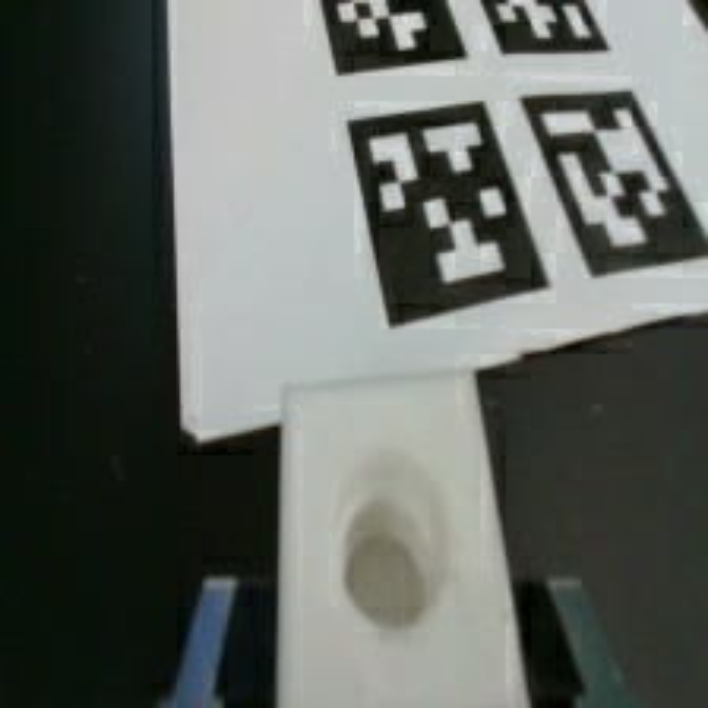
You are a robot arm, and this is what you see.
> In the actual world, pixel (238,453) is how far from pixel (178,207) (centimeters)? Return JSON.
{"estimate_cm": 4.8}
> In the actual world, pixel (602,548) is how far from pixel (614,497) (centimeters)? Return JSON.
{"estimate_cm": 0.9}
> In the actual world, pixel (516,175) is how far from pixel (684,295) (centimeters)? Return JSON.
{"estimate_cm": 5.2}
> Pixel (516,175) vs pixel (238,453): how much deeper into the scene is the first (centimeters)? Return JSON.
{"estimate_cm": 4.6}
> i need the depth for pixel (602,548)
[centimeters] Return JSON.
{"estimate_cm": 11.4}
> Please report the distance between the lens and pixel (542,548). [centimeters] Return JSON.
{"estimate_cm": 11.2}
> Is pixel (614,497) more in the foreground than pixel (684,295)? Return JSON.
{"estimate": true}
